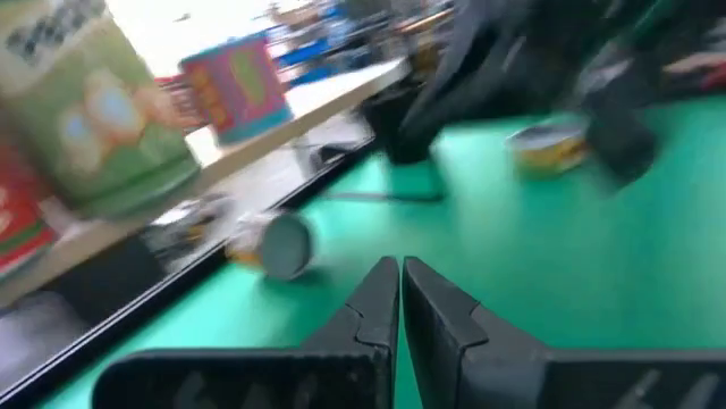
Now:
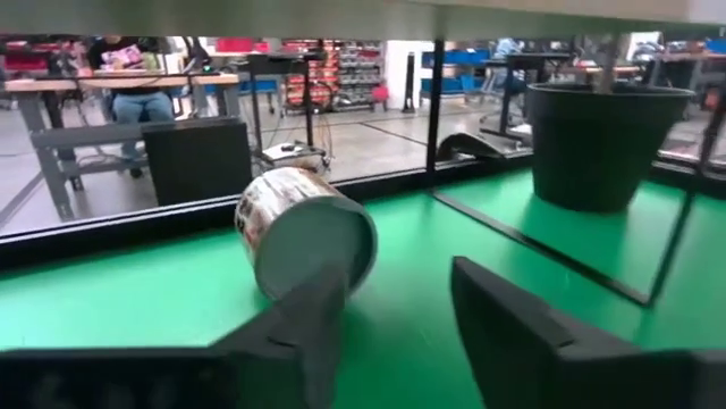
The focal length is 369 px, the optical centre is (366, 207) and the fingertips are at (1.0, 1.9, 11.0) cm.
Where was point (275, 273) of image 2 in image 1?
[276, 265]
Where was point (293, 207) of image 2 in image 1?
[268, 226]
